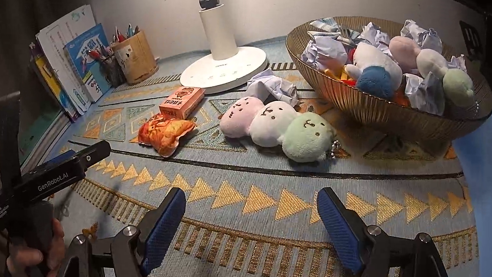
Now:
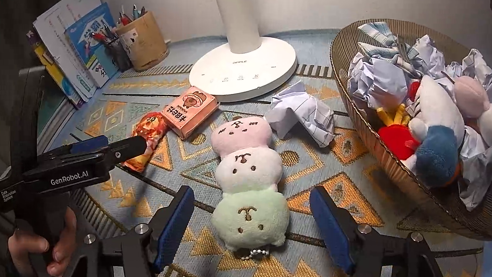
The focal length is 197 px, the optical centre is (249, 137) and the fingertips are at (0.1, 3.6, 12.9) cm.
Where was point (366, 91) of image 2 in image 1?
[314, 60]
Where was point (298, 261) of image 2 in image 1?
[281, 189]
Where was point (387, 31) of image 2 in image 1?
[334, 23]
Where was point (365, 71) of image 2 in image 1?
[312, 47]
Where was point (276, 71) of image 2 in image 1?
[250, 67]
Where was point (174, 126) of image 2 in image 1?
[173, 109]
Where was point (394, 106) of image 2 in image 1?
[337, 67]
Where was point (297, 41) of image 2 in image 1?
[268, 48]
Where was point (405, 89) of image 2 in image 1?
[345, 54]
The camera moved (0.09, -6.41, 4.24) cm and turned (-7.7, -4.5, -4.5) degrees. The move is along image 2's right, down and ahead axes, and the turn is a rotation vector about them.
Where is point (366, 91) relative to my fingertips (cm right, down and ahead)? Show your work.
Same point in image 1: (314, 60)
Lens distortion: noticeable, but triangulation still works here
Without the rotation = (314, 60) rotated by (7.7, 4.5, 4.5) degrees = (344, 31)
Disparity in y = 31 - 91 = -60 px
Pixels from centre = 31 - 137 = -106 px
Depth = (focal length × move down - pixels from centre × move ahead) / disparity = (197 × (-6.41) - (-106) × 4.24) / (-60) = (-1262.77 - (-449.44)) / (-60) = -813.33 / (-60) = 13.6 cm
Right of the camera ≈ 9.5 cm
Down from the camera ≈ -3.7 cm
From the fingertips = (right, down, depth) - fingertips = (9.5, -3.7, 13.6) - (0.1, 3.6, 12.9) = (9.4, -7.3, 0.7) cm
Would the fingertips close on that exact spot? no
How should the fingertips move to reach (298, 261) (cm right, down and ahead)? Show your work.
Same point in image 1: (281, 189)
Lens distortion: too large to triangulate
Estimated depth ≈ 11.7 cm
Right of the camera ≈ 3.5 cm
Down from the camera ≈ 8.8 cm
From the fingertips = (right, down, depth) - fingertips = (3.5, 8.8, 11.7) - (0.1, 3.6, 12.9) = (3.4, 5.2, -1.2) cm
Would the fingertips close on that exact spot? no
